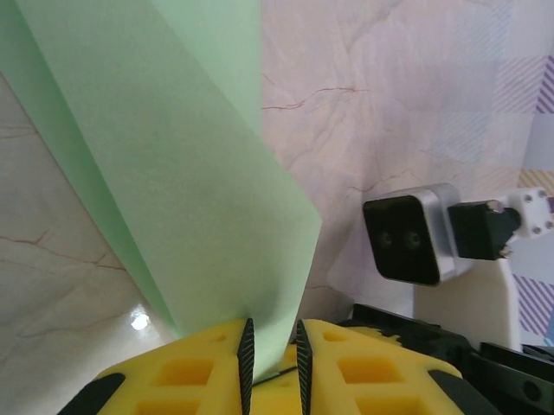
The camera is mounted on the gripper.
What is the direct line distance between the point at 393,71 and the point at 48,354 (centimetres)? ~18.1 centimetres
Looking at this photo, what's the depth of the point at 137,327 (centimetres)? ~9.8 centimetres
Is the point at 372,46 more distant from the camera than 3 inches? Yes
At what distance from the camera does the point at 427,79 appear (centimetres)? ~20.2 centimetres
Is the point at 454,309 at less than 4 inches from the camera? No
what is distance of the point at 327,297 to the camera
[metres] ~0.171 metres
